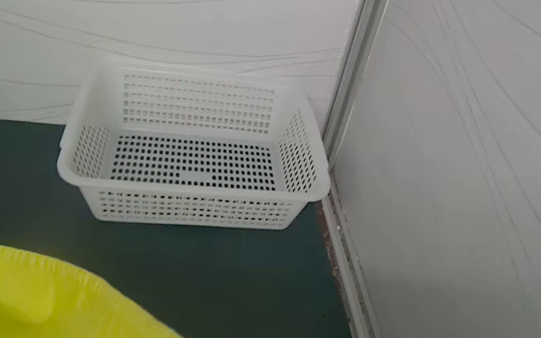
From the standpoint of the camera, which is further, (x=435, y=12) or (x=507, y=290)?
(x=435, y=12)

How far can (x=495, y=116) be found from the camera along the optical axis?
45.5 centimetres

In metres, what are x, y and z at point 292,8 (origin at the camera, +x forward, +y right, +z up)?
(0.707, 0.033, 0.233)

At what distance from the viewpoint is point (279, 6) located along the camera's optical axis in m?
0.70

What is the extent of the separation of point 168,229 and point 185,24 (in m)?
0.29

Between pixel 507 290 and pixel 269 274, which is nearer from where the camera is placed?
pixel 507 290

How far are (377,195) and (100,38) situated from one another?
481mm

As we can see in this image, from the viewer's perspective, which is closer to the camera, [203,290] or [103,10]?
[203,290]

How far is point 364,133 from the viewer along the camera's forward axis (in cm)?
73.5

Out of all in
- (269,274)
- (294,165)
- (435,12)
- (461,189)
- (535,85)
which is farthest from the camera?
(294,165)

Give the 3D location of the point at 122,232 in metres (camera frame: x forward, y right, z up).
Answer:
(0.639, -0.205, -0.081)

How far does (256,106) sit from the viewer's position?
2.606 ft

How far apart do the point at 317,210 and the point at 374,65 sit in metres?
0.23

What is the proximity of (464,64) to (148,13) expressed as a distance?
45.6cm

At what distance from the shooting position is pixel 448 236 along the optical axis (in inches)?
20.29

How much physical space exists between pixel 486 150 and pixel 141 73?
20.19 inches

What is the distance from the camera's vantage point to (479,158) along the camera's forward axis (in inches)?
18.69

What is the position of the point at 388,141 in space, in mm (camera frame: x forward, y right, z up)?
(656, 165, 37)

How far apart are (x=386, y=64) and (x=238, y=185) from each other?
28.5 centimetres

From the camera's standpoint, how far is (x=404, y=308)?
59.7 cm

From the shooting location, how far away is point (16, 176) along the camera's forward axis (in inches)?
26.25

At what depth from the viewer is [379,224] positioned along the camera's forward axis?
668mm

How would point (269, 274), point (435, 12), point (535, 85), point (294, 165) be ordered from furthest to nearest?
point (294, 165)
point (269, 274)
point (435, 12)
point (535, 85)
